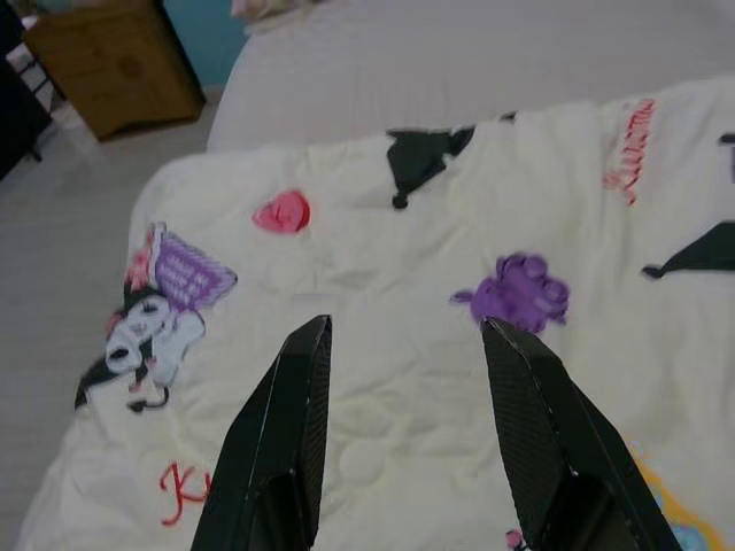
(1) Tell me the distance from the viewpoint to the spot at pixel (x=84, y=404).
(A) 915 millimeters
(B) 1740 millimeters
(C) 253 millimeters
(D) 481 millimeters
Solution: (D) 481 millimeters
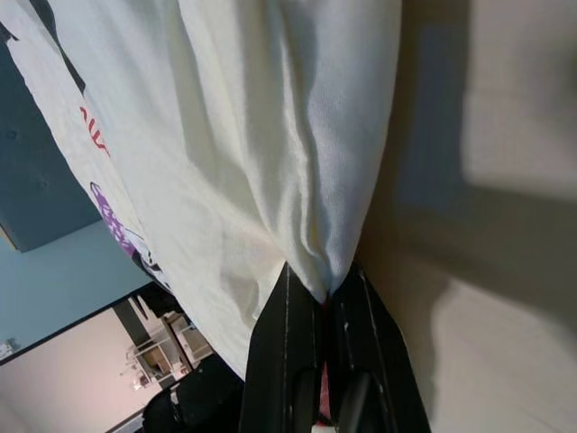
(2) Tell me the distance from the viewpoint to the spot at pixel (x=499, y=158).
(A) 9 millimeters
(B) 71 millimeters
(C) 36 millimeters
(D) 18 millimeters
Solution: (B) 71 millimeters
